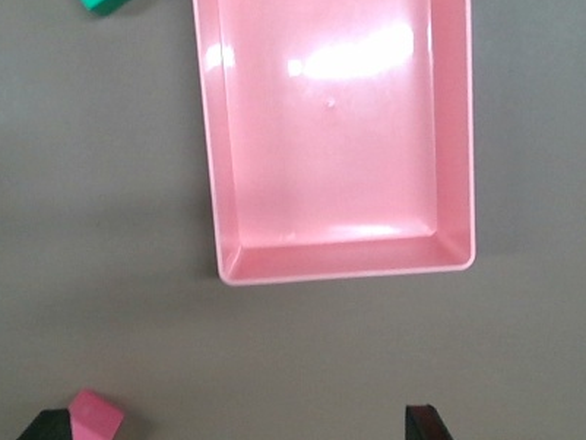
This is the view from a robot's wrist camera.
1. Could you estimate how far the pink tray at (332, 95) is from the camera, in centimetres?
59.9
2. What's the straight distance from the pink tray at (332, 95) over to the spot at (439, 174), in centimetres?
14.2
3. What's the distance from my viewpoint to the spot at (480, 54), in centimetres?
59.0
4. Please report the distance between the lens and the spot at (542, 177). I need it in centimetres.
61.5
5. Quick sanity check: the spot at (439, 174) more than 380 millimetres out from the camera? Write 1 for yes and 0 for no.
1
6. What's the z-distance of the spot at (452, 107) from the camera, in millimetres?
546
